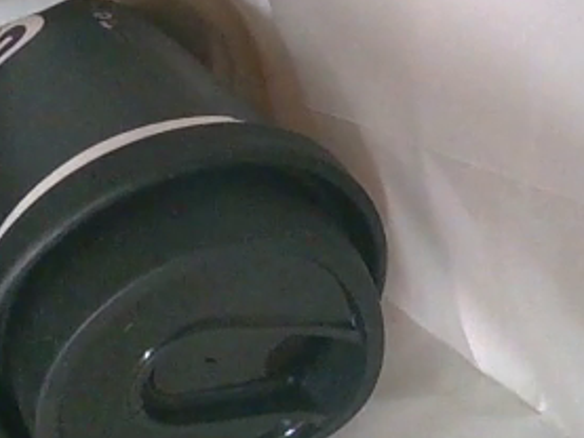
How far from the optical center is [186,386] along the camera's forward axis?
169 millimetres

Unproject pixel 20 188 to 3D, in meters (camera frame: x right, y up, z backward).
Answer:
(-0.055, 0.006, -0.162)

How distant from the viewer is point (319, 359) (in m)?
0.180

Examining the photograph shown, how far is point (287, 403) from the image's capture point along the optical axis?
0.596ft

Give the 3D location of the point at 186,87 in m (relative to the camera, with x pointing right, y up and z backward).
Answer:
(-0.023, 0.029, -0.179)

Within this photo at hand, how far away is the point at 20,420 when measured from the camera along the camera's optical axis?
16.2cm

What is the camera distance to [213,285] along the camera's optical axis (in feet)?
0.505

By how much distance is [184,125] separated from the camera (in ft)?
0.535

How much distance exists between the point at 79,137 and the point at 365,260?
67mm

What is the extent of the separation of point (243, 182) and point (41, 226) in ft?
0.131

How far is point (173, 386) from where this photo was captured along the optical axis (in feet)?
0.549

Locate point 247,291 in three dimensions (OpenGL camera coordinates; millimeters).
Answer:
(-9, -13, -158)

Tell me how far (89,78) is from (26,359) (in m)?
0.065

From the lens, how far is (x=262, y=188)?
0.535 ft

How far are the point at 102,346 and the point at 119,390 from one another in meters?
0.012

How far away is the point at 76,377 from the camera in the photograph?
14.8cm
